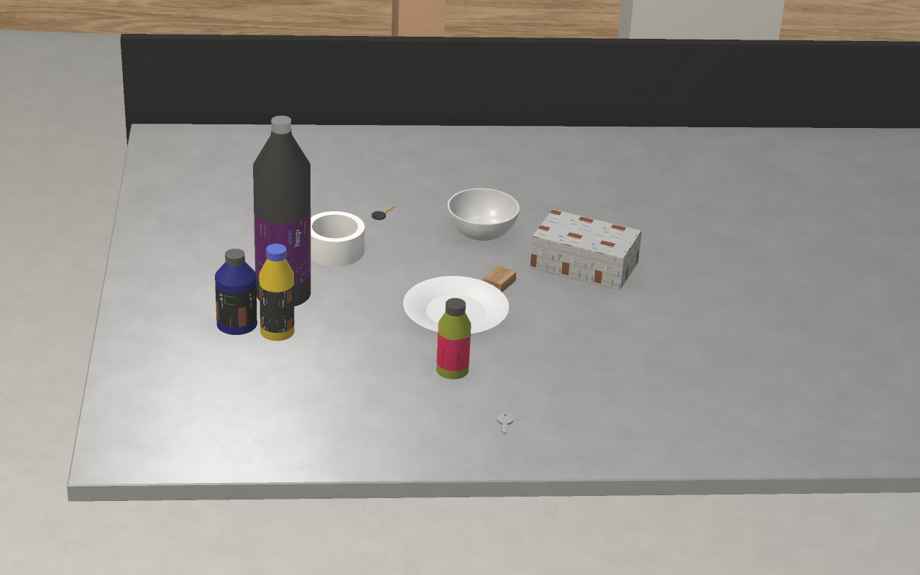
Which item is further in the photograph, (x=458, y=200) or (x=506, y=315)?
(x=458, y=200)

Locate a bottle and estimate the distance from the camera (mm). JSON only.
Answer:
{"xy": [283, 205], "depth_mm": 2779}

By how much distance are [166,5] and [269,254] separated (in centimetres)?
287.5

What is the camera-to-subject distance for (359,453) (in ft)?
8.457

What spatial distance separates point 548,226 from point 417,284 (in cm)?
24.6

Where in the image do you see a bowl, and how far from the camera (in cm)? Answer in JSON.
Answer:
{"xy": [483, 213], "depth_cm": 312.8}

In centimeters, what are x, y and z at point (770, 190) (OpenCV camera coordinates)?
(55.6, -17.5, 326.6)

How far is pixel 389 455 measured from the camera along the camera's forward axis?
257.6cm

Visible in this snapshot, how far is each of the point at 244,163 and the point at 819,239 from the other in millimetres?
1025

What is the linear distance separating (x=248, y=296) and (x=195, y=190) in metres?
0.457

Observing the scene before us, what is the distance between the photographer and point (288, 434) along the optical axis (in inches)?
102.64

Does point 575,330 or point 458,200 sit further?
point 458,200

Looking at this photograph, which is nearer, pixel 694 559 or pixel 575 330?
pixel 575 330

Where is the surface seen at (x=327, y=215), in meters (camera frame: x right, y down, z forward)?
(-0.221, -0.119, 3.034)

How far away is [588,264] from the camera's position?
2962mm

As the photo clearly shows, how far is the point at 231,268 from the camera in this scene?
2.765m

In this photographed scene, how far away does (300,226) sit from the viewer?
281.4cm

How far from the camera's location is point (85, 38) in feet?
17.880

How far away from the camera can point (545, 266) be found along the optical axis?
299.7 cm
